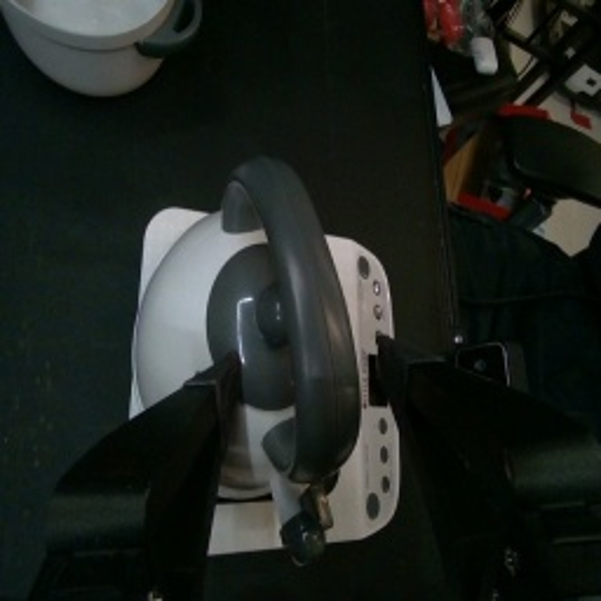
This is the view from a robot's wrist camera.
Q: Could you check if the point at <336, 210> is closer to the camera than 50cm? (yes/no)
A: yes
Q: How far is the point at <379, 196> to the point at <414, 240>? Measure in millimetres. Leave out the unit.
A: 44
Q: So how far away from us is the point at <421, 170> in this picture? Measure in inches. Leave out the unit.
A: 13.7
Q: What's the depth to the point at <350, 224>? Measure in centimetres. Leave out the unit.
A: 31.2
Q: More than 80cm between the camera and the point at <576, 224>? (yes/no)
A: yes
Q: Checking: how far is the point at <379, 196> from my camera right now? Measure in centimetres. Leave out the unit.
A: 32.7
